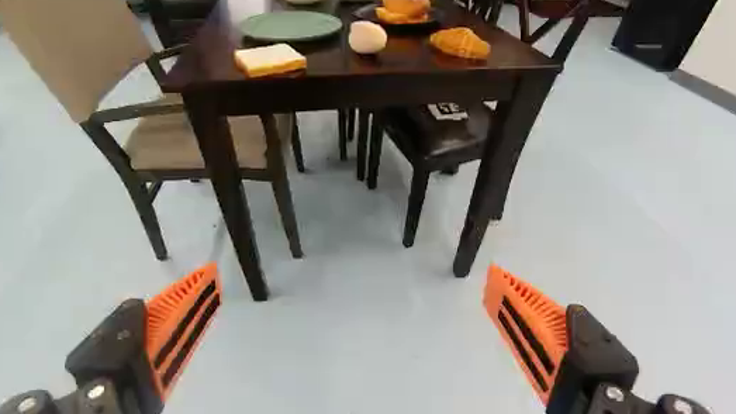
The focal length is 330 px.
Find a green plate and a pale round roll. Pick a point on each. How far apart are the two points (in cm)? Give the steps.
Green plate: at (273, 27), depth ≈ 81.8 cm
Pale round roll: at (407, 2), depth ≈ 85.4 cm
Gap in the image plane ≈ 34.4 cm
Depth gap = 85.4 - 81.8 = 3.6 cm
Straight-line distance = √(gap in the image plane² + depth gap²) = √(34.4² + 3.6²) = 34.6 cm
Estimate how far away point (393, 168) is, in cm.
160.5
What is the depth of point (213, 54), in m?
0.689
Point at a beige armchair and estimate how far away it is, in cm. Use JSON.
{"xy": [69, 23], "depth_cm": 78.4}
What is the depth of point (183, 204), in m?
1.387
